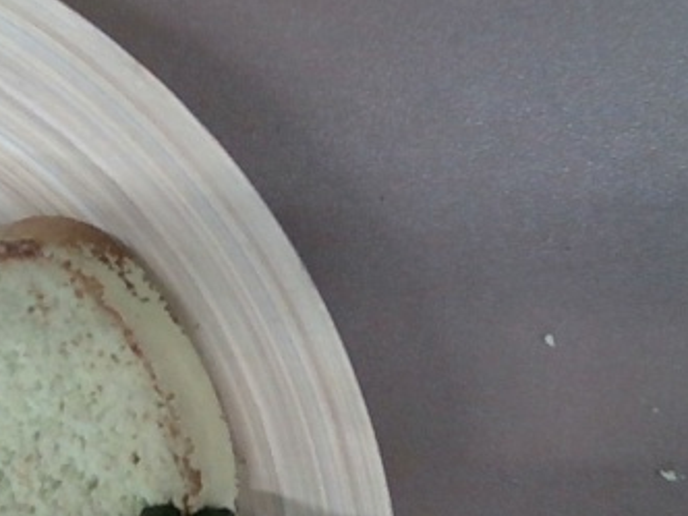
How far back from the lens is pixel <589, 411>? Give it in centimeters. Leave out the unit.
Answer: 20.1
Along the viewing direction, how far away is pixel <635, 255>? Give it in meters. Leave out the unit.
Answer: 0.199
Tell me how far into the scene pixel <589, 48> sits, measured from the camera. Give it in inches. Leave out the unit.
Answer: 7.7
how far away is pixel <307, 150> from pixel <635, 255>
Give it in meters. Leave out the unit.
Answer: 0.081
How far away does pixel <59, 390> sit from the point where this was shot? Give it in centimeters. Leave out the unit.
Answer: 14.8
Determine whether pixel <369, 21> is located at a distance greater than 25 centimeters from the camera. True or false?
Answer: False.
